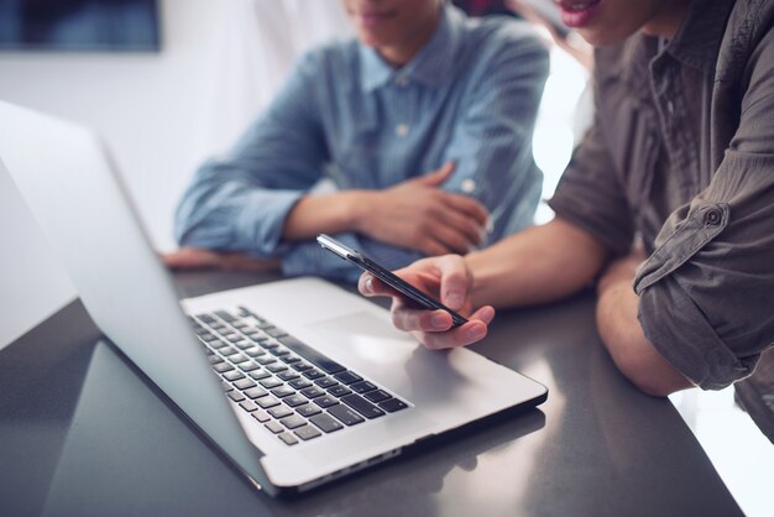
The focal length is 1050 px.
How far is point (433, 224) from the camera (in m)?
1.280
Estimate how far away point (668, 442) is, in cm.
83.9
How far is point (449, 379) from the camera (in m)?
0.899
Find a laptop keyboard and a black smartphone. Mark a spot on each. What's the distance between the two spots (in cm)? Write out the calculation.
Laptop keyboard: pixel (286, 379), depth ~ 88.9 cm
Black smartphone: pixel (387, 277), depth ~ 84.5 cm
Gap across the image ~ 12.2 cm
Depth gap = 88.9 - 84.5 = 4.4 cm
Straight-line distance = sqrt(gap across the image**2 + depth gap**2) = sqrt(12.2**2 + 4.4**2) = 13.0 cm
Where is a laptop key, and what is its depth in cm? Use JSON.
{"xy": [310, 354], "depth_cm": 94.6}
